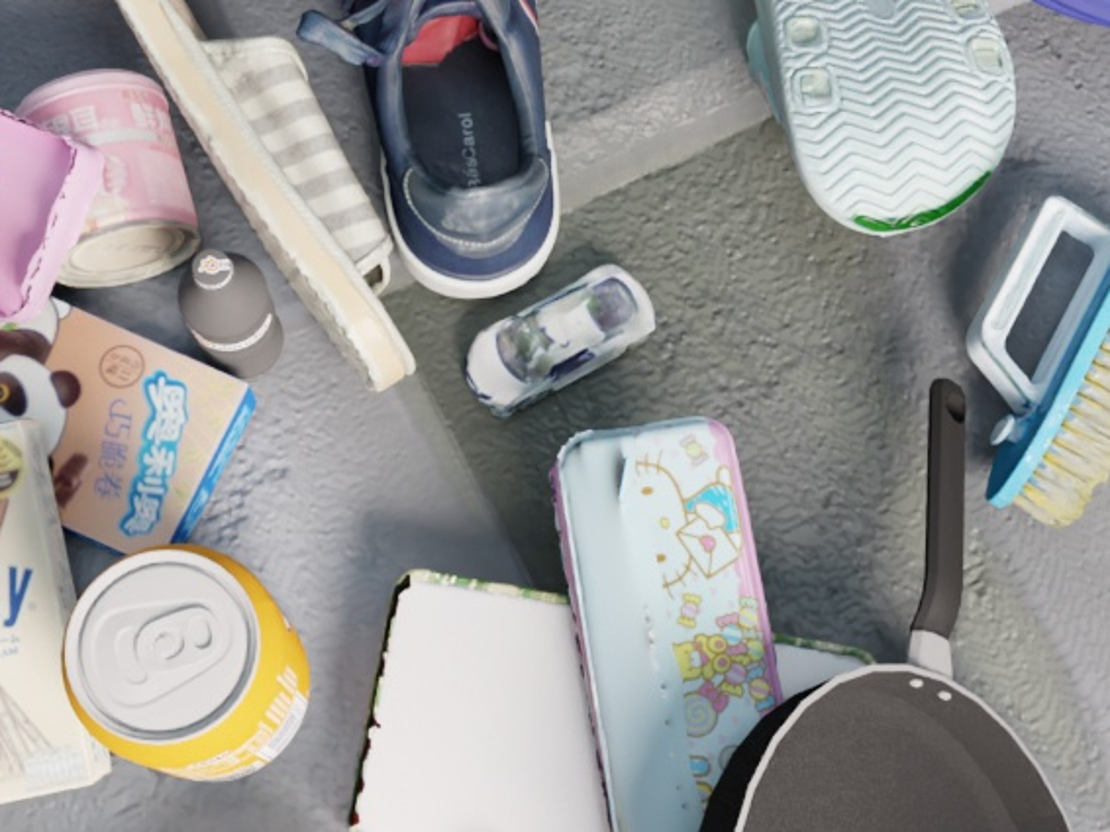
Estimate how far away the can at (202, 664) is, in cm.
68.7
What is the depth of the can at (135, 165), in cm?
78.2
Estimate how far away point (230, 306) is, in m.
0.727
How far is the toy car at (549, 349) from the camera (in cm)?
79.2
